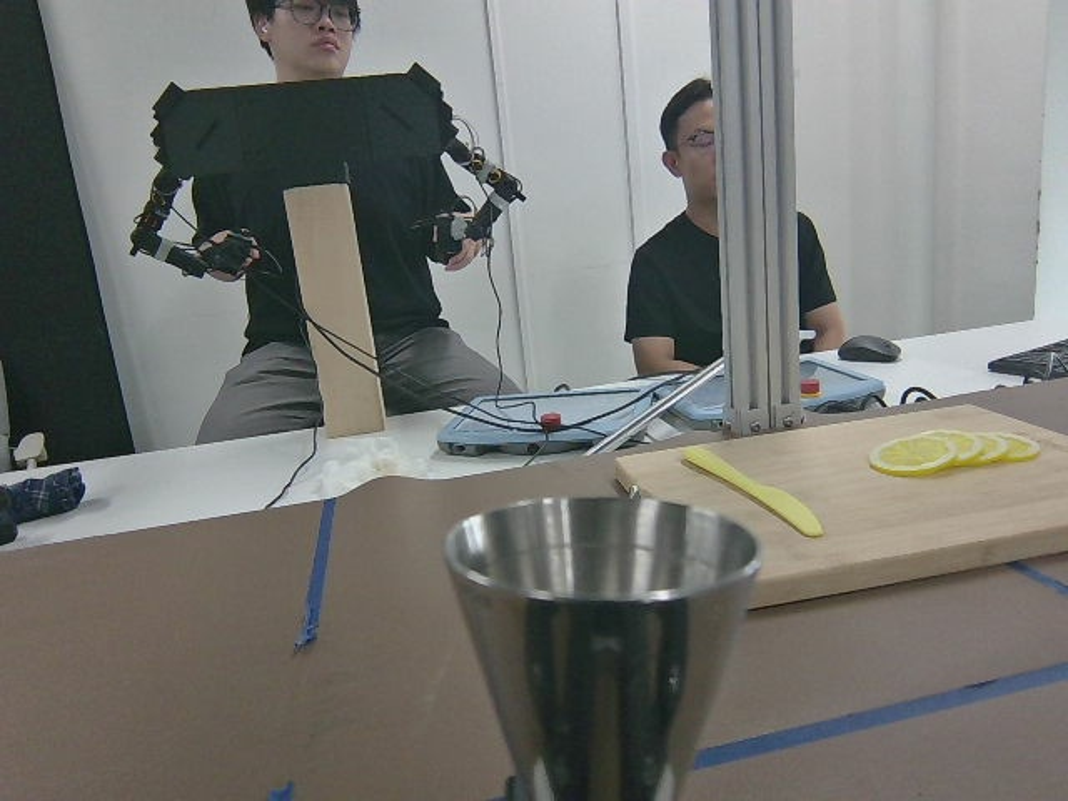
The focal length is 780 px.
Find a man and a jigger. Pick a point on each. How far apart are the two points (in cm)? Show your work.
Man: pixel (673, 334), depth: about 178.5 cm
Jigger: pixel (603, 604), depth: about 13.0 cm
Gap in the image plane: about 36.4 cm
Depth gap = 178.5 - 13.0 = 165.5 cm
Straight-line distance = sqrt(gap in the image plane^2 + depth gap^2) = sqrt(36.4^2 + 165.5^2) = 169.5 cm
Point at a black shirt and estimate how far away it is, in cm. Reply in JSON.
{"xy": [673, 291], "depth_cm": 177.7}
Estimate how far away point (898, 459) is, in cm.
55.8
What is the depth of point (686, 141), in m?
1.722
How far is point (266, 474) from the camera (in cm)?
110.4
